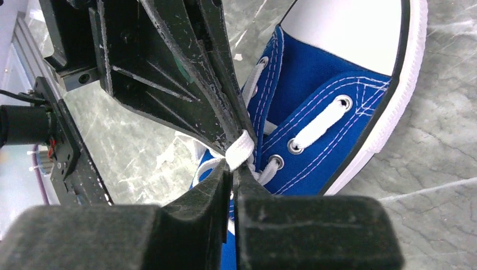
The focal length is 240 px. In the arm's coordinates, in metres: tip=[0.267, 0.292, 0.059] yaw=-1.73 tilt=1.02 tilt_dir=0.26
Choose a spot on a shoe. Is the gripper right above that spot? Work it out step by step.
Shoe: pixel (330, 84)
Going straight down, the gripper lands at: (271, 159)
Error right in the image ≈ 0.057 m
Error up in the image ≈ 0.043 m
Image right, in the arm's axes = (cos(yaw), sin(yaw)) = (cos(-1.73), sin(-1.73)) = (-0.159, -0.987)
Image up, in the arm's axes = (-sin(yaw), cos(yaw)) = (0.987, -0.159)
Move = error right × image right + error up × image up = 0.057 × (-0.159, -0.987) + 0.043 × (0.987, -0.159) = (0.033, -0.063) m
Goal = tip + move = (0.267, 0.292) + (0.033, -0.063) = (0.300, 0.229) m
Distance to move = √(0.033² + (-0.063)²) = 0.071 m
Lined up (within 0.02 m)? 0.071 ≥ 0.02, so no
